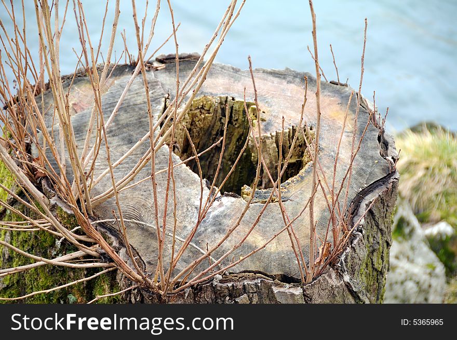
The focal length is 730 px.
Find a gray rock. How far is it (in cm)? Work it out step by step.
Position in the image: (412, 263)
Edges: (402, 201), (419, 302)
Apparent size = √((419 - 402)² + (302 - 201)²) = 102 px
Actual size ≈ 23.3 cm
Depth = focal length × actual size / apparent size = 730 × 23.3 / 102 = 166.8 cm
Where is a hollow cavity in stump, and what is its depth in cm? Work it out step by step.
Position in the image: (236, 138)
Edges: (169, 123), (304, 166)
Apparent size = √((304 - 169)² + (166 - 123)²) = 142 px
Actual size ≈ 27.1 cm
Depth = focal length × actual size / apparent size = 730 × 27.1 / 142 = 139.3 cm
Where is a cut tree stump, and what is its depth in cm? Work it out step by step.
Position in the image: (227, 207)
Edges: (45, 104), (391, 239)
Apparent size = √((391 - 45)² + (239 - 104)²) = 371 px
Actual size ≈ 61.2 cm
Depth = focal length × actual size / apparent size = 730 × 61.2 / 371 = 120.4 cm
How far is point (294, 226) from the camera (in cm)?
112.0
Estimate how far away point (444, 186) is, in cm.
176.0
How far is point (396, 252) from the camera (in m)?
1.65
